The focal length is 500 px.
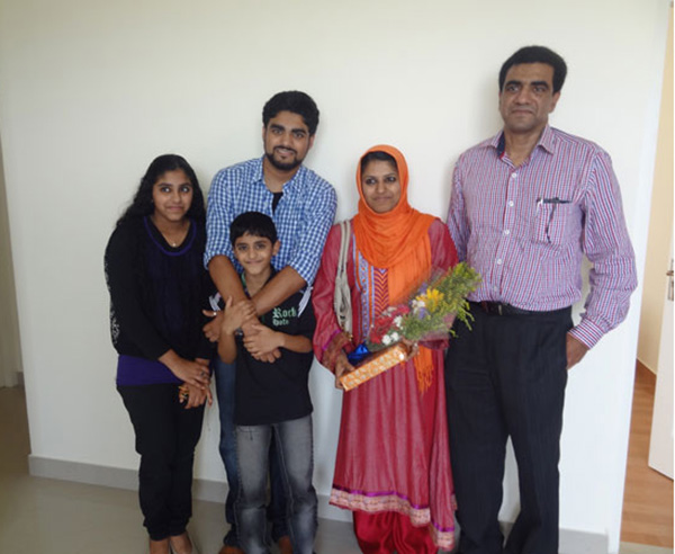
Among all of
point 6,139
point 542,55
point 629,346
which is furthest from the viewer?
point 6,139

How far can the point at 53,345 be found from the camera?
9.05ft

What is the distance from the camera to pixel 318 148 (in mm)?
2273

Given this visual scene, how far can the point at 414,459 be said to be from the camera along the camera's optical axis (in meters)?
1.96

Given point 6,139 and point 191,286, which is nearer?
point 191,286

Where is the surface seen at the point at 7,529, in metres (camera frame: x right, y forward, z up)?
(-1.55, 2.37, -1.19)

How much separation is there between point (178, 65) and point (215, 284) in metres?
1.14

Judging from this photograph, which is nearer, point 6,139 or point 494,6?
point 494,6

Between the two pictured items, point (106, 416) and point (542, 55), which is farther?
point (106, 416)

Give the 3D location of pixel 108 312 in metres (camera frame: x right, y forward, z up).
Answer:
(-1.22, 2.68, -0.19)

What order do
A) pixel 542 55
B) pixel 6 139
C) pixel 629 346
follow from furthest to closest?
pixel 6 139 > pixel 629 346 > pixel 542 55

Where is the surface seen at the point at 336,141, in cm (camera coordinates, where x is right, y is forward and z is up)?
(0, 225, 61)

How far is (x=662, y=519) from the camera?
2438mm

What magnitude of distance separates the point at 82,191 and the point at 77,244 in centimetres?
28

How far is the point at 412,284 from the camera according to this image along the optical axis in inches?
74.4

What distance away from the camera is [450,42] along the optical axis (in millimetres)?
2086

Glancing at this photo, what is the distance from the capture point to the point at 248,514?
1896 mm

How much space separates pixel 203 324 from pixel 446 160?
4.06 ft

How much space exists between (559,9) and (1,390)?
181 inches

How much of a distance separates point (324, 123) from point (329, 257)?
0.67 m

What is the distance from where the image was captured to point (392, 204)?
1894 millimetres

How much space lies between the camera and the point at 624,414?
7.08 ft

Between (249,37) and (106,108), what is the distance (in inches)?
32.0
